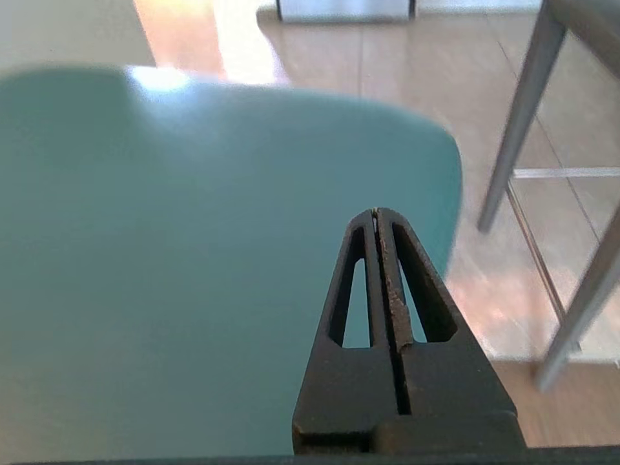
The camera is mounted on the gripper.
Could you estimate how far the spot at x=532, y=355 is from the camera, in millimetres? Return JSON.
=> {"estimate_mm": 805}
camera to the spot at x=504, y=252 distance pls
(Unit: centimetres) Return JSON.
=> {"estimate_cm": 99.1}
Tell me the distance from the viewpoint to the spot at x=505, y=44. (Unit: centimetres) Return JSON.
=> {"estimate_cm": 178.8}
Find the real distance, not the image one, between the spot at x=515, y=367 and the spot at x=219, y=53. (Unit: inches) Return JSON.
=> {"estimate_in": 69.0}
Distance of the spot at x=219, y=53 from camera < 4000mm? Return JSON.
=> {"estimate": true}
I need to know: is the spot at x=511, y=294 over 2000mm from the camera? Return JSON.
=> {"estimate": false}
